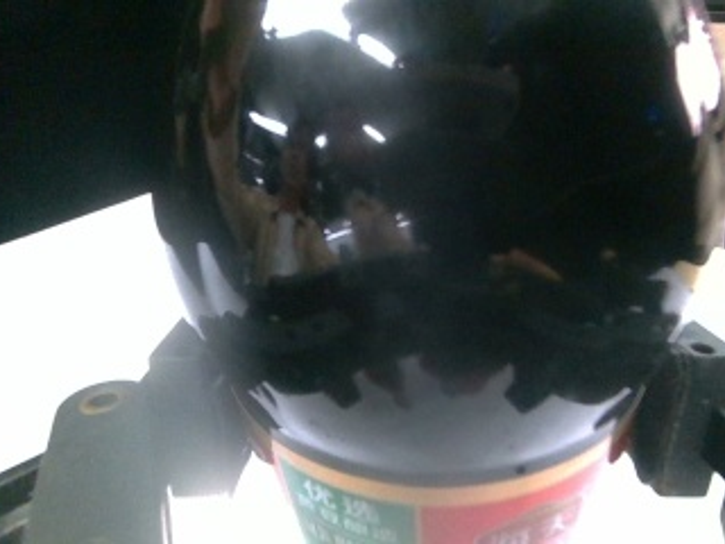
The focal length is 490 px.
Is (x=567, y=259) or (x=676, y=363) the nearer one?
(x=567, y=259)

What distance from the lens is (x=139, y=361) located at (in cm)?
26.6

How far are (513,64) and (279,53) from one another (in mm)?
22

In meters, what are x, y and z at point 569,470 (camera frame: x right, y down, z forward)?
(0.029, 0.028, 0.067)

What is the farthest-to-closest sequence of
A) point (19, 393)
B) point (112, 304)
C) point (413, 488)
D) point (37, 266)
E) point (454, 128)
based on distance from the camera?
point (37, 266) > point (112, 304) > point (19, 393) > point (413, 488) > point (454, 128)

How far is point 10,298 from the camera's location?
1.086ft

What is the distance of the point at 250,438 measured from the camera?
83 mm

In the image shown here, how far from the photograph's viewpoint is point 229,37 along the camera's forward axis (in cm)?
4.9

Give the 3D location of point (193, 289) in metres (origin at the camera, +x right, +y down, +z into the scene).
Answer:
(-0.022, 0.002, 0.064)

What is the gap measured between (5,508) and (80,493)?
0.058 ft

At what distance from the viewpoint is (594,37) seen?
4.3cm

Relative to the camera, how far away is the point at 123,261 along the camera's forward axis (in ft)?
1.176

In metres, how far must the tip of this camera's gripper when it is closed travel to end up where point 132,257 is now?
0.309

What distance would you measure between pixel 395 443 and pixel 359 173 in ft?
0.111

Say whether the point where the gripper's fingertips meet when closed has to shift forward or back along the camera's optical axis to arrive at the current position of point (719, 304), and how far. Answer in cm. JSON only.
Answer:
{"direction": "forward", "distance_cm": 18.0}

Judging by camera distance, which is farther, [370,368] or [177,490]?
[177,490]

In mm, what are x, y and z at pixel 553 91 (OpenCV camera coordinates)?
(17, -16, 44)

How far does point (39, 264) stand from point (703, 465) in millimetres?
414

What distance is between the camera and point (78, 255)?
14.69 inches

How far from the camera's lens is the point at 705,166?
4.9 centimetres

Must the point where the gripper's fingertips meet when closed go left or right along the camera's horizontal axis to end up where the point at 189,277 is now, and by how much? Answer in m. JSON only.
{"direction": "left", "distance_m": 0.033}

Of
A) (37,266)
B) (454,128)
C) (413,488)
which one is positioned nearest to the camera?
(454,128)

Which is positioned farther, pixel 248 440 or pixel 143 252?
pixel 143 252

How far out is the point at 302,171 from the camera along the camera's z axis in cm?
4.8

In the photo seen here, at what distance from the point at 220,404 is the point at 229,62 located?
0.167ft

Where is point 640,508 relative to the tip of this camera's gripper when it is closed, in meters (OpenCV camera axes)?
(0.090, 0.080, 0.063)

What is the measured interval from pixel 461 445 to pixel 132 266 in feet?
1.115
